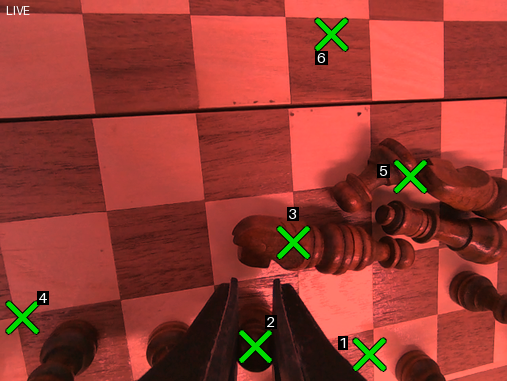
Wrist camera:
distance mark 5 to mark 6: 5.5 cm
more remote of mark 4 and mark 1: mark 1
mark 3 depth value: 9.5 cm
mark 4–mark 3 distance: 8.7 cm
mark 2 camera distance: 8.7 cm
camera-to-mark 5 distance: 10.2 cm
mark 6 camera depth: 10.5 cm
